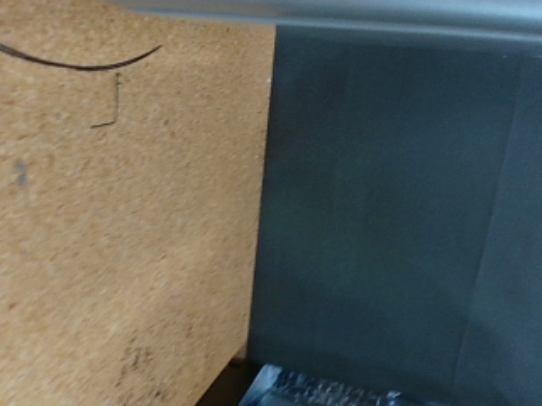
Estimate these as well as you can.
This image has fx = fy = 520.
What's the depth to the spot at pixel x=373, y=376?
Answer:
~48.0 centimetres
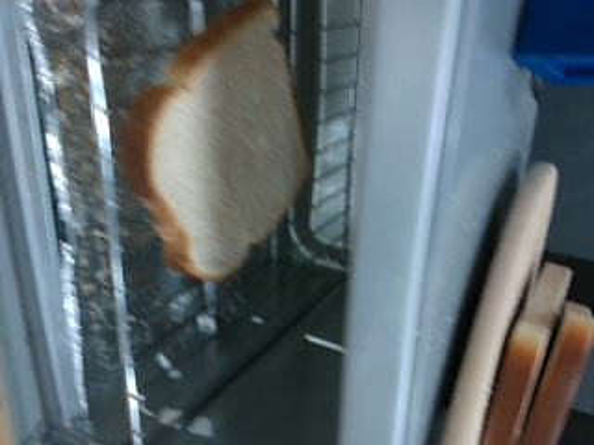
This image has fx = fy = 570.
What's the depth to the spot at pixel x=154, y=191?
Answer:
~20.9 centimetres
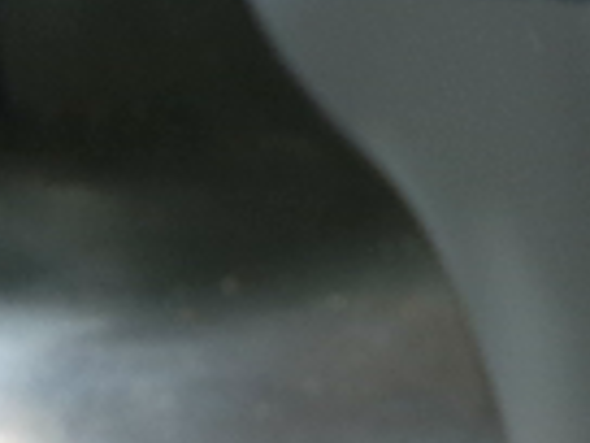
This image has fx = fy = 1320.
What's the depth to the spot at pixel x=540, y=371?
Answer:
~13.2 centimetres
